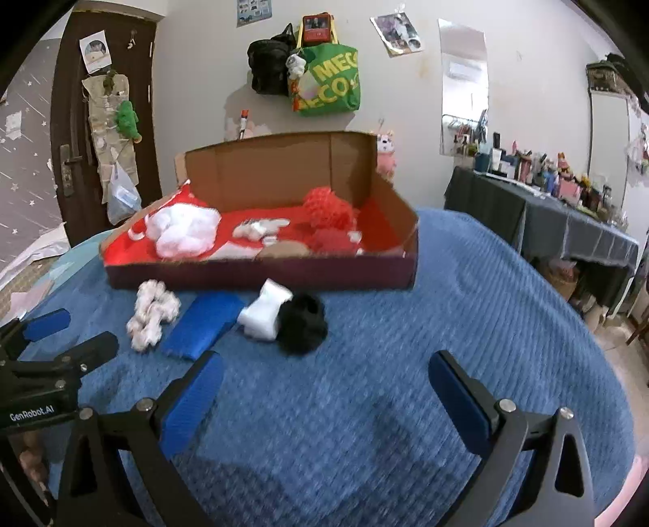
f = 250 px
<question>How wide does the black pompom at <303, 324> measure? Round it. Answer in a sentence.</question>
<answer>The breadth of the black pompom at <303, 324> is about 3 cm.</answer>
<question>Depth to the blue blanket at <343, 434>, please. Round it. Answer in a sentence.</question>
<answer>The blue blanket at <343, 434> is at a depth of 12 cm.</answer>
<question>Using depth, how far is the black pompom at <303, 324> from the blue blanket at <343, 434>? Round it. Answer in a sentence.</question>
<answer>The distance separating the black pompom at <303, 324> and the blue blanket at <343, 434> is roughly 7 cm.</answer>
<question>Depth to the black pompom at <303, 324>, please. Round it. Answer in a sentence.</question>
<answer>The black pompom at <303, 324> sits 16 cm from the camera.</answer>
